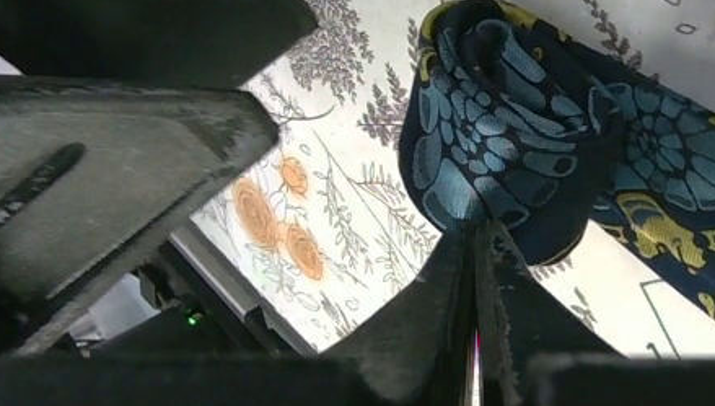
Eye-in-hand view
the camera and the surface at (337,147) more than 150 millimeters apart? Answer: Yes.
What's the depth of the surface at (629,269) in this frame? Answer: Depth: 173 millimeters.
More than 300 millimeters between the camera and the surface at (666,227)? Answer: No.
